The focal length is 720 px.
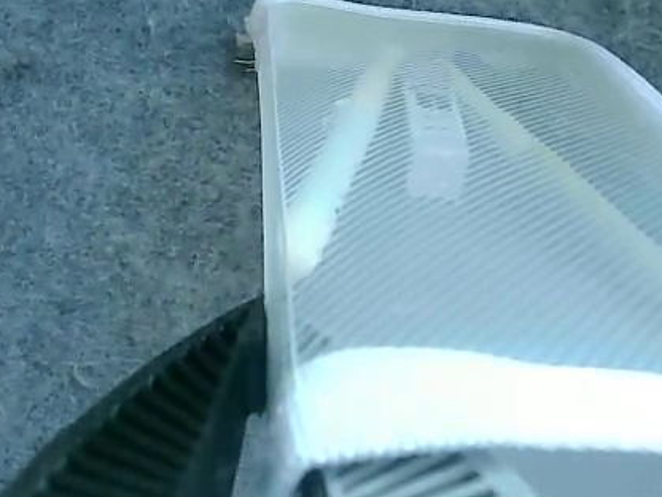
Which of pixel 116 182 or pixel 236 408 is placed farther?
pixel 116 182

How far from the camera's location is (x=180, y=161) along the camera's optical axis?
26.9cm

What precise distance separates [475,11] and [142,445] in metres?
0.235

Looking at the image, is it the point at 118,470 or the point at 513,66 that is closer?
the point at 118,470

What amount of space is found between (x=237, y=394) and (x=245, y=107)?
0.175 m

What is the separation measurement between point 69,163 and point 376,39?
124mm

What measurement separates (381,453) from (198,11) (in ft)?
0.736

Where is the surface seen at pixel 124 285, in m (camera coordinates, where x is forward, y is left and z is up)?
(0.264, 0.076, -0.014)

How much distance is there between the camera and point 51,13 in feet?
0.890

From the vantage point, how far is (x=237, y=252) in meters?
0.268

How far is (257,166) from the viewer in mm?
271

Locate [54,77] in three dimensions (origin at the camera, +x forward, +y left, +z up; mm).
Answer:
(269, 106, 66)

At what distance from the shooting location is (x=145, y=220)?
26.6 centimetres

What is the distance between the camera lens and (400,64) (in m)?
0.255

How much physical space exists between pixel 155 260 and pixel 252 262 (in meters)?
0.036

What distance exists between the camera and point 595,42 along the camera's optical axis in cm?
28.5

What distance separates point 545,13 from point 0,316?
237 mm

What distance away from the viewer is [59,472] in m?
0.088

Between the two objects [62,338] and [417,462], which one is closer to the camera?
[417,462]

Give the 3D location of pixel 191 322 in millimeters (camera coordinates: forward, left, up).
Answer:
(264, 51, -27)

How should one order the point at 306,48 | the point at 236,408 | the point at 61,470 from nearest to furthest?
the point at 61,470 < the point at 236,408 < the point at 306,48

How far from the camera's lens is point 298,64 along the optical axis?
248mm

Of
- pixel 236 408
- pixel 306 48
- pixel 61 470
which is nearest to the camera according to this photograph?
pixel 61 470
